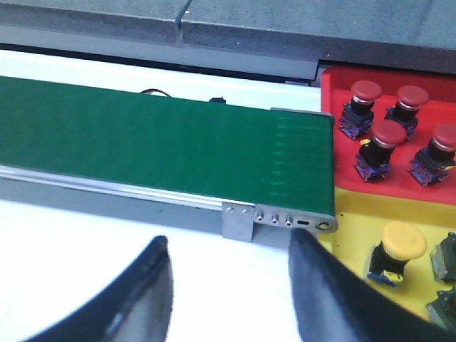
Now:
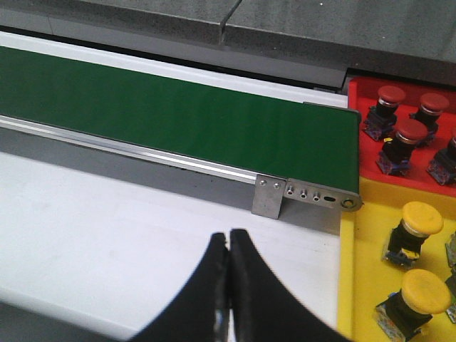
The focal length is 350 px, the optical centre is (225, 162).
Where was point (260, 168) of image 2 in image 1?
[225, 193]
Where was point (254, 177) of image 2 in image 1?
[220, 204]
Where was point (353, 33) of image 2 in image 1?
[322, 19]
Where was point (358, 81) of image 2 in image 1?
[331, 73]
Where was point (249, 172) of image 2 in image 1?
[214, 200]
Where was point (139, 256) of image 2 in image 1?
hidden
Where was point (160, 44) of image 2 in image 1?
[114, 45]
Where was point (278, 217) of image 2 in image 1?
[251, 240]
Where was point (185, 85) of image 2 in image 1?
[140, 97]
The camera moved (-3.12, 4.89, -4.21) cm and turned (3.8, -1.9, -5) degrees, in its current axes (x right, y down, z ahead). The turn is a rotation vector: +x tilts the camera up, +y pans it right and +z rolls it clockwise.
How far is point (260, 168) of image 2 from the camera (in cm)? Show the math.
In image 1: (225, 193)
Lens distortion: small
Corrected for the turn = (225, 193) rotated by (-3.8, 1.9, 5) degrees = (233, 217)
Parallax in y = 217 - 168 = 49 px
Pixels from centre = 217 - 162 = 55 px
Depth = (focal length * move down - pixels from centre * move ahead) / parallax = (350 * 4.89 - 55 * (-4.21)) / 49 = (1711.5 - (-231.55)) / 49 = 1943.05 / 49 = 39.7 cm
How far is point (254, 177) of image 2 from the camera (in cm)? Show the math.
In image 1: (220, 204)
Lens distortion: small
Corrected for the turn = (220, 204) rotated by (-3.8, 1.9, 5) degrees = (227, 228)
Parallax in y = 228 - 177 = 51 px
Pixels from centre = 228 - 162 = 66 px
Depth = (focal length * move down - pixels from centre * move ahead) / parallax = (350 * 4.89 - 66 * (-4.21)) / 51 = (1711.5 - (-277.86)) / 51 = 1989.36 / 51 = 39.0 cm
